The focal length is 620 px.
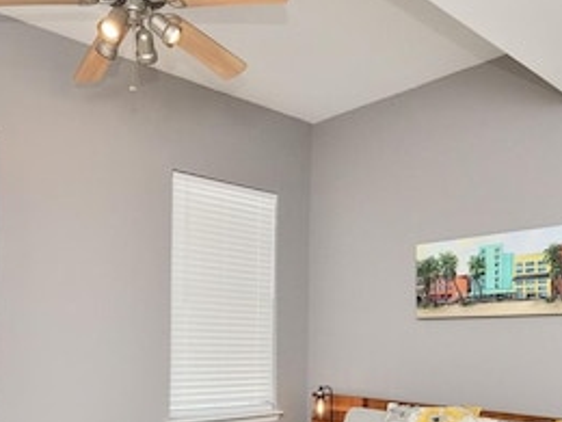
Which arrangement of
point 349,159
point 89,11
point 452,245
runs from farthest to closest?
point 349,159 > point 452,245 > point 89,11

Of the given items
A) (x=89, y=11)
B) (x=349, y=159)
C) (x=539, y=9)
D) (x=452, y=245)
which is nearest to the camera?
(x=539, y=9)

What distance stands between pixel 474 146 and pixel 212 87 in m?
1.84

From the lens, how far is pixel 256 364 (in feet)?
15.4

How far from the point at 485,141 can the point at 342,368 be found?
1918 mm

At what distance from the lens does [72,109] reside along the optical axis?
387 cm

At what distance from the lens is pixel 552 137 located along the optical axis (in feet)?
13.0

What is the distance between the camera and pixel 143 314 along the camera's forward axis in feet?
13.2

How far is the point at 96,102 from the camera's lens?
3982mm

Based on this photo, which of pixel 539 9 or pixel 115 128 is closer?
pixel 539 9

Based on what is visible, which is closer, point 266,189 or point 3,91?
point 3,91

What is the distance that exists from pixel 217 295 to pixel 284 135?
1.45 metres

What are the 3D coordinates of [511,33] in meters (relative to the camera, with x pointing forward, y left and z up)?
(3.00, -1.00, 0.76)

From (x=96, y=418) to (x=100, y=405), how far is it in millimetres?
84

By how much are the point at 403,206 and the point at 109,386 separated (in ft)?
7.91

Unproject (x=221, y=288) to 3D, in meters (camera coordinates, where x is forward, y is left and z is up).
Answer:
(4.54, 0.44, -0.58)

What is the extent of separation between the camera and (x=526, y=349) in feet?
12.5

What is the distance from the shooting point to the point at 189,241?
439 cm

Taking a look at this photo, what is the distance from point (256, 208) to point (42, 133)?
1.75m

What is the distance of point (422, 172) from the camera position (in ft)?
14.9

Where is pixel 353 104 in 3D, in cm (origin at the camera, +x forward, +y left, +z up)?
(500, -53, 78)

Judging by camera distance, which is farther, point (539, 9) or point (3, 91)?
point (3, 91)

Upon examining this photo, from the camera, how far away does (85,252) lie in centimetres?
380
